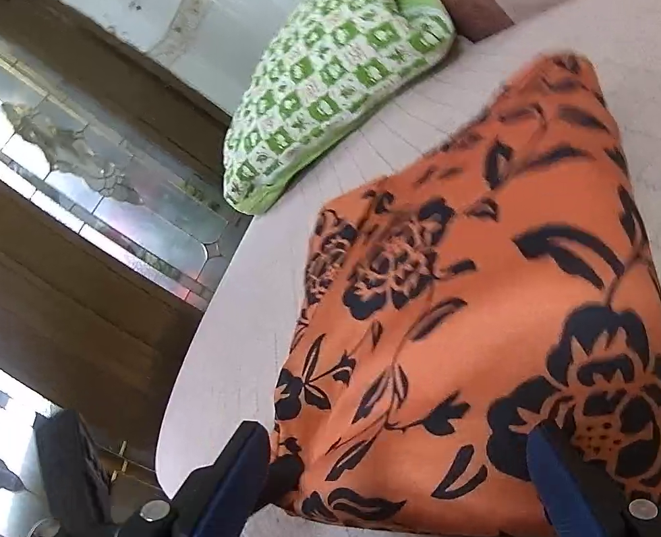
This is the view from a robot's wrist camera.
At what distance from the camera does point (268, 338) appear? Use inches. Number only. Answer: 19.2
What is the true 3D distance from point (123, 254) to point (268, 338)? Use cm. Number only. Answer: 79.1
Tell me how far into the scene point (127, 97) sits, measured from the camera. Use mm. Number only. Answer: 1075
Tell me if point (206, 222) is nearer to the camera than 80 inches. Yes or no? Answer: yes
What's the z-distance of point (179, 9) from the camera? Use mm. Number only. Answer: 1044
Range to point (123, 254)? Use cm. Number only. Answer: 107.6
